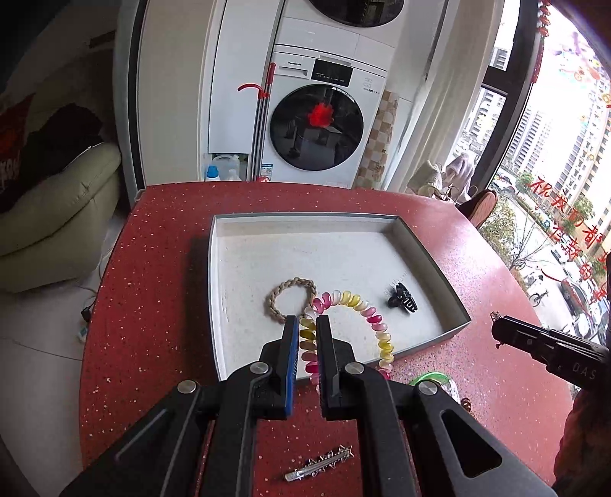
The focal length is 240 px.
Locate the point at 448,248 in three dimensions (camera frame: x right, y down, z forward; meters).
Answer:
(0.278, -0.026, 0.407)

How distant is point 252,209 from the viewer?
1.197ft

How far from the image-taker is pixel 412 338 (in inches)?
9.79

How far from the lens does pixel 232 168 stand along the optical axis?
1.14m

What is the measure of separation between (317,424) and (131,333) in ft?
0.67

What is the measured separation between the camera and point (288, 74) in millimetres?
831

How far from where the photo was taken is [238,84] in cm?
84.3

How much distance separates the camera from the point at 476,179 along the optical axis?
961mm

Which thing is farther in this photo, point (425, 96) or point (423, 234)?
point (425, 96)

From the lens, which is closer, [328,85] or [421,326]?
[421,326]

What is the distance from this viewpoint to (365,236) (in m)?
0.37

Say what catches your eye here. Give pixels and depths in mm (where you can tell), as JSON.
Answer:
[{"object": "washing machine", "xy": [316, 126], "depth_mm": 1071}, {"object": "braided tan bracelet", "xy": [290, 298]}, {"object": "pink-and-yellow spiral hair tie", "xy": [366, 310]}, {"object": "shallow grey tray", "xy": [387, 261], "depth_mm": 333}]

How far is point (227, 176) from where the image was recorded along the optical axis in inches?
42.81

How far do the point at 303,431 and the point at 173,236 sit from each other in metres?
0.29

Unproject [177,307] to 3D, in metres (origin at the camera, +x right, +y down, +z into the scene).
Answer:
(-0.140, 0.049, 0.224)

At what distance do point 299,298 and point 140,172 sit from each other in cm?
95.0

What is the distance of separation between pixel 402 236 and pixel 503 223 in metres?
4.76

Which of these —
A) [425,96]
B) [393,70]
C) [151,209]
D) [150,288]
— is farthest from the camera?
[425,96]
